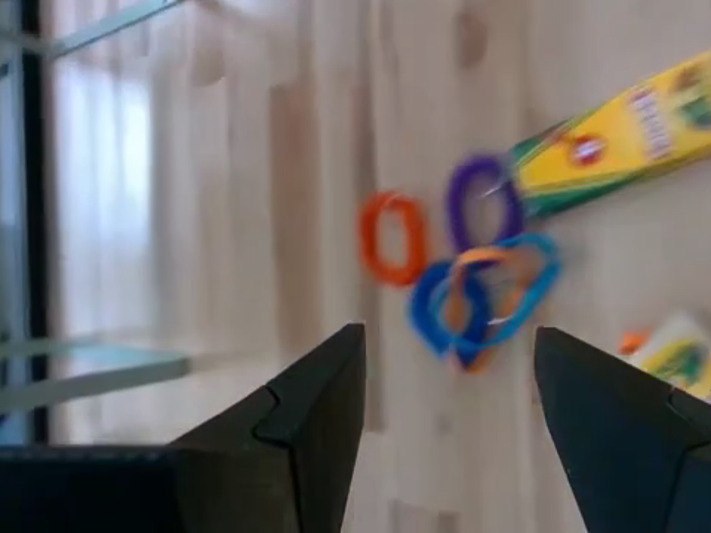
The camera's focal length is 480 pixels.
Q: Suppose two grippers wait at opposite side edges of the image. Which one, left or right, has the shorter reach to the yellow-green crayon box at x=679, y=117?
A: right
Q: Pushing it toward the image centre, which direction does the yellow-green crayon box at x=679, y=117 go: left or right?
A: left
